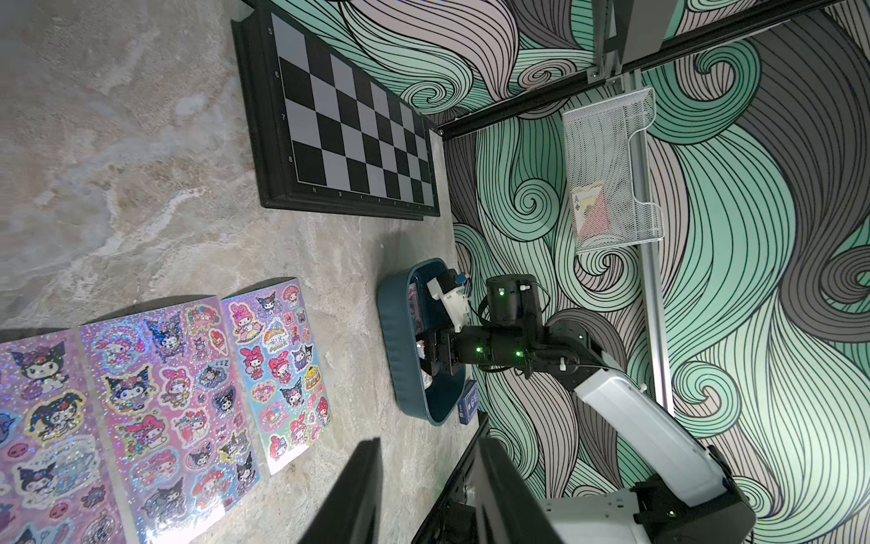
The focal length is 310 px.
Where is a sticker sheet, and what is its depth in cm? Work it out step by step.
Location: (267, 318)
Endpoints: (258, 290), (300, 453)
Size in the image = sqrt((300 - 258)^2 + (453 - 290)^2) = 168 px
Actual size: about 17.1 cm
Depth = focal length * actual size / size in the image = 310 * 17.1 / 168 = 31.6 cm
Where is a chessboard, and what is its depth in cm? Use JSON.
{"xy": [340, 138], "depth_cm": 38.2}
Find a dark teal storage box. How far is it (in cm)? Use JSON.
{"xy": [421, 397], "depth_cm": 45.1}
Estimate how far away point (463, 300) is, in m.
0.507
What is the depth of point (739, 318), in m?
0.600
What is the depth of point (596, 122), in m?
0.607
